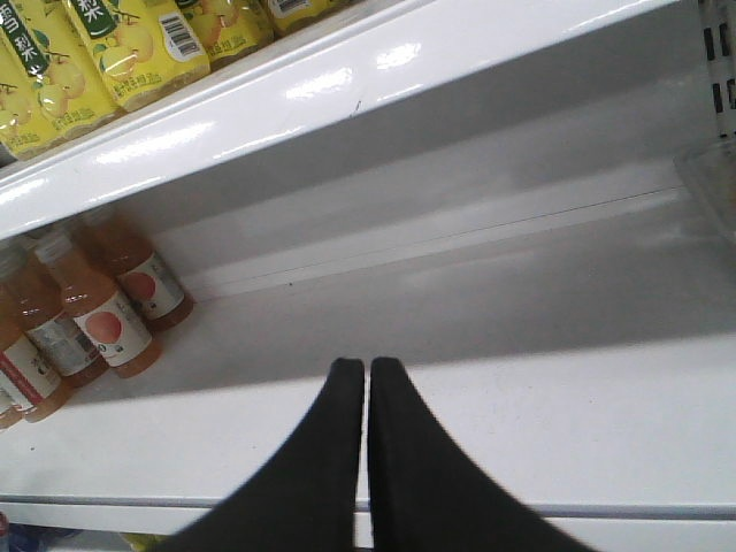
Input: the point at (243, 64) further from lens than the point at (78, 477)
Output: No.
Input: Work out how far the point at (314, 329) is from the camera's viewpoint. Round it.
Output: 26 inches.
Input: the depth at the point at (597, 489)? Round it.
Output: 14 inches.
Input: So how far is the point at (314, 329) from the point at (61, 514)? Round it.
Output: 13 inches.
Input: At what distance from the camera does the point at (337, 41) appear? Round it.
Output: 9 inches.
Input: which one closer to camera, the point at (61, 514) or the point at (86, 32)?
Output: The point at (86, 32).
